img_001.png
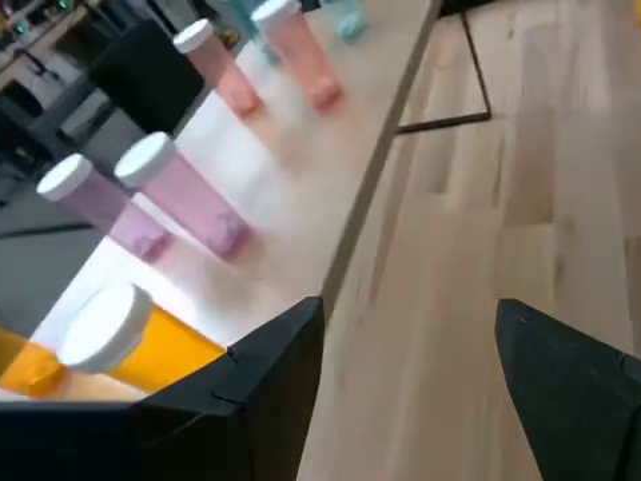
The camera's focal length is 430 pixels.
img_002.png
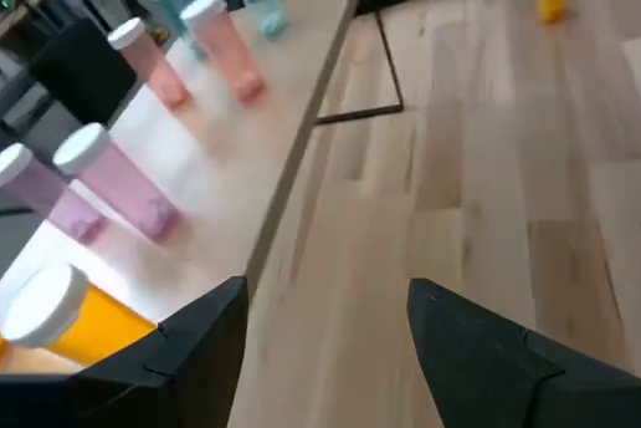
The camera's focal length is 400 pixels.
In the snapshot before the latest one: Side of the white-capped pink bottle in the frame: left.
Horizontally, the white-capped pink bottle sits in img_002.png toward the left.
